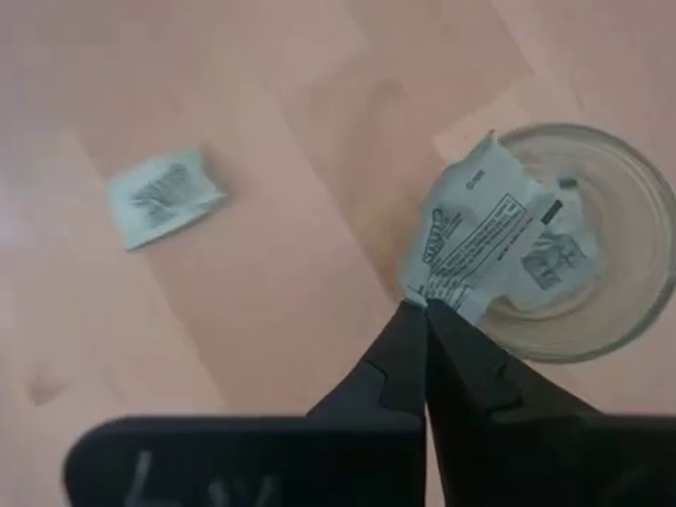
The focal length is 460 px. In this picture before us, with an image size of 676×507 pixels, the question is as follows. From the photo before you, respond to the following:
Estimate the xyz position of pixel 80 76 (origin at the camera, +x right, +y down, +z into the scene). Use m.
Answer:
(-0.123, -0.085, 0.227)

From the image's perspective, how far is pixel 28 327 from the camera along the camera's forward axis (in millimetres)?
242

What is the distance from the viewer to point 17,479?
24.8 centimetres

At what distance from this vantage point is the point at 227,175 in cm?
21.0

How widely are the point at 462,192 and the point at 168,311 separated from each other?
0.17 metres

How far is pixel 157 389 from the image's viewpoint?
224 millimetres

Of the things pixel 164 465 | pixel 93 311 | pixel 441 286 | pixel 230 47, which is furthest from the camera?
pixel 93 311

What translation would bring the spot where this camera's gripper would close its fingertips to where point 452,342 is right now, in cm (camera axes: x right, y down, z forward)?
(0.2, -0.3, -2.8)

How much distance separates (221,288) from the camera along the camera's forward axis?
0.698ft

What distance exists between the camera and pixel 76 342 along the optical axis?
23.5 centimetres

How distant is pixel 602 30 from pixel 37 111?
259 mm

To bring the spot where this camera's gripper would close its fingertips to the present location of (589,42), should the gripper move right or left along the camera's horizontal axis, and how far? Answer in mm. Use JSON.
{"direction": "right", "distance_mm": 78}

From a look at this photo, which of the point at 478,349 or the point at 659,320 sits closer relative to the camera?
the point at 478,349

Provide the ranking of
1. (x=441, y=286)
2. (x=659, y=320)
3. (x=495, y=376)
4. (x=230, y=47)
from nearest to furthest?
(x=495, y=376)
(x=441, y=286)
(x=659, y=320)
(x=230, y=47)

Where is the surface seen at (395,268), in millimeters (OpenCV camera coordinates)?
(24, 6, 192)

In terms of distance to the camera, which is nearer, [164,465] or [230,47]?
[164,465]

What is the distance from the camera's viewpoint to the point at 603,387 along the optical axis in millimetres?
172

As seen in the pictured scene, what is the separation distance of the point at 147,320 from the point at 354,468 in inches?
8.29

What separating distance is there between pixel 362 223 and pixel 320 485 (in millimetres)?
162

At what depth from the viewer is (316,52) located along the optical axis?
0.643ft

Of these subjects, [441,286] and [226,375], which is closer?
[441,286]

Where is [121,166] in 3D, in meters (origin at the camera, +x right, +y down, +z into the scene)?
(-0.102, -0.041, 0.224)

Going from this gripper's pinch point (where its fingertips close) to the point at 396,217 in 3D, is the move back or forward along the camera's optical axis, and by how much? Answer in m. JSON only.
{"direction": "forward", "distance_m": 0.082}

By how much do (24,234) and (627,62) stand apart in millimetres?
285

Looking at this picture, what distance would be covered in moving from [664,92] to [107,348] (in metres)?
0.27

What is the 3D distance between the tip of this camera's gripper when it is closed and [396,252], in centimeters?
8.5

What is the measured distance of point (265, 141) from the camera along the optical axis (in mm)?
204
